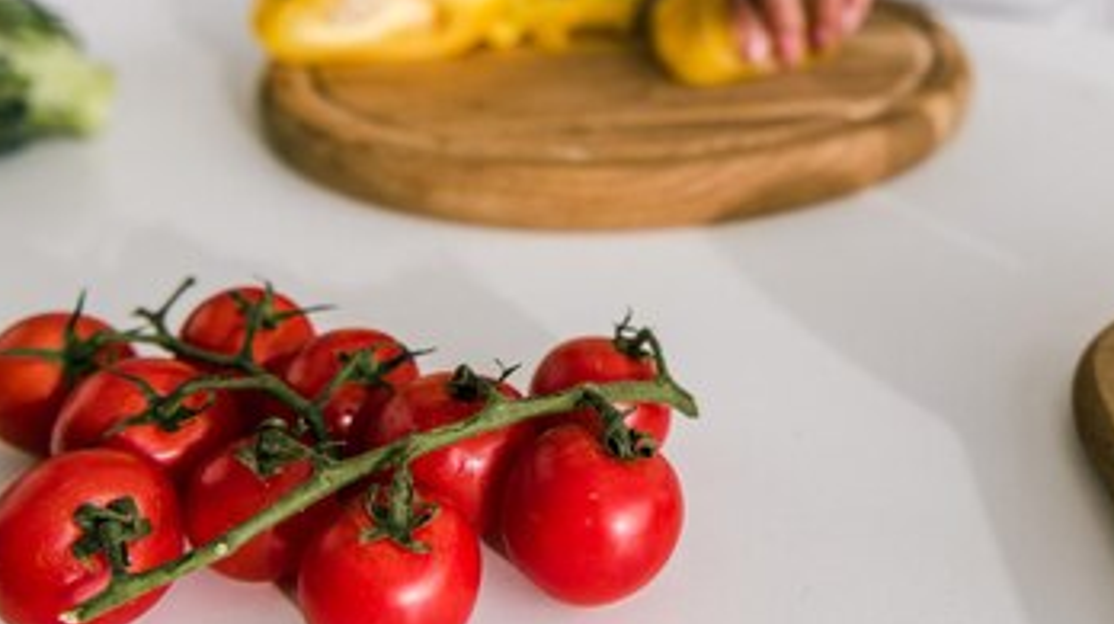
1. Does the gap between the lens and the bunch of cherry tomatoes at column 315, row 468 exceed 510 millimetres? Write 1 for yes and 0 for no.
0
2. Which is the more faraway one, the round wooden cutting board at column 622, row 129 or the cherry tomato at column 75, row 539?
The round wooden cutting board
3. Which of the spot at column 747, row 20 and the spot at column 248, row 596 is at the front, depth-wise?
The spot at column 248, row 596
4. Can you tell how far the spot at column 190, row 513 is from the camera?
353 millimetres
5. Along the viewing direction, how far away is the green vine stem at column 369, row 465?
333 millimetres
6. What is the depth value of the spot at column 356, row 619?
327 millimetres
